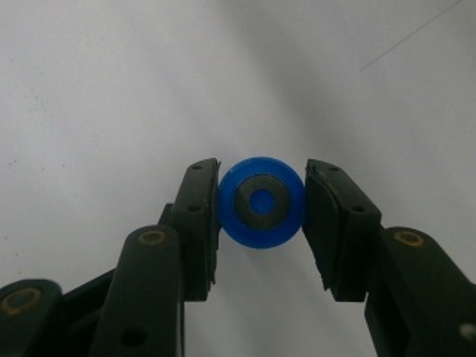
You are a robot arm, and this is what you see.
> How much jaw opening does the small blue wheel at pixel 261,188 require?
0.023 meters
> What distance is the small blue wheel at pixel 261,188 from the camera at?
0.087 meters
